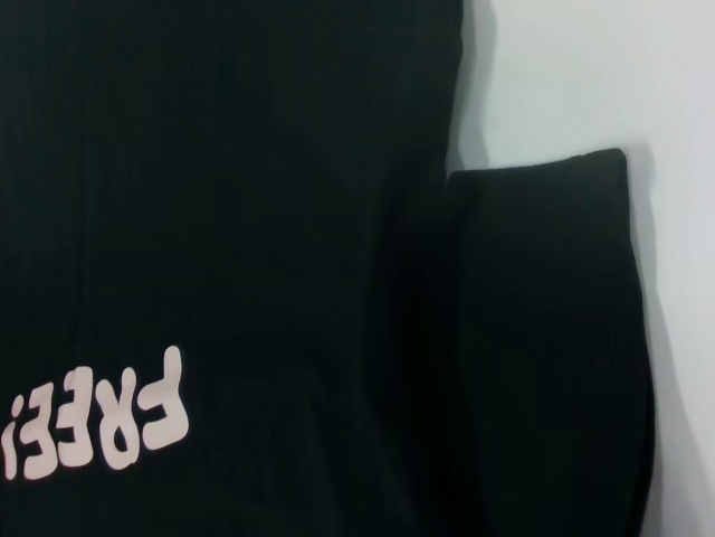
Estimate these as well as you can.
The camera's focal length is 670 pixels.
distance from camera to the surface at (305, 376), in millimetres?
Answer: 283 mm
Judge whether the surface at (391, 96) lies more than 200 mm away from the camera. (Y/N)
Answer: Y
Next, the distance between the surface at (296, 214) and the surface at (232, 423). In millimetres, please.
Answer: 98 mm
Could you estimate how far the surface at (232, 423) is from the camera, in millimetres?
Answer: 304 mm
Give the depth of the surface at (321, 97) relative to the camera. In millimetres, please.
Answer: 310 mm
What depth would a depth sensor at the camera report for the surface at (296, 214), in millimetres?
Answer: 304 mm
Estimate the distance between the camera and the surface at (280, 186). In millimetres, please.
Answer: 314 mm
